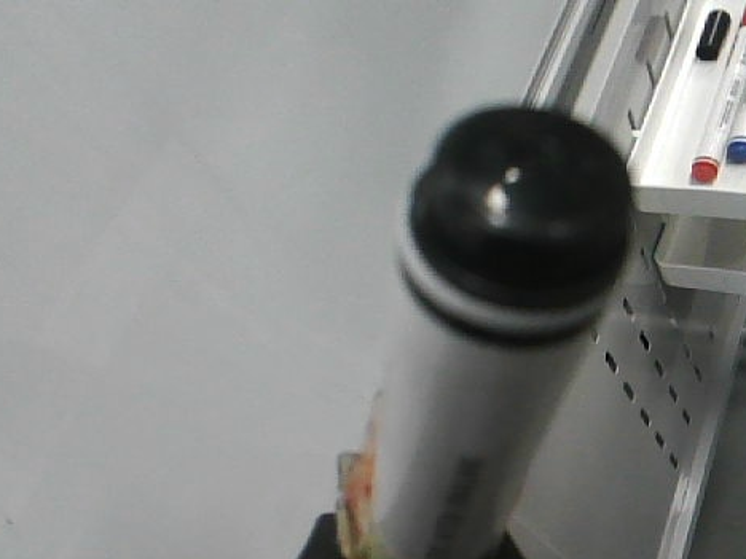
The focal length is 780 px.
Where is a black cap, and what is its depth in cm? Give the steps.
Location: (518, 222)
Opposite edges: (412, 192), (629, 223)
Size in pixels = sqrt((629 - 412)^2 + (223 - 192)^2) = 219 px
Real size ≈ 1.4 cm
Depth = focal length * real size / size in pixels = 780 * 1.4 / 219 = 5.0 cm
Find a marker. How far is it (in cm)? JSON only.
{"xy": [710, 150], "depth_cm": 46.6}
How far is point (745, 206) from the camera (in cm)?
44.4
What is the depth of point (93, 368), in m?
0.201
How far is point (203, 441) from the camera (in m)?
0.233
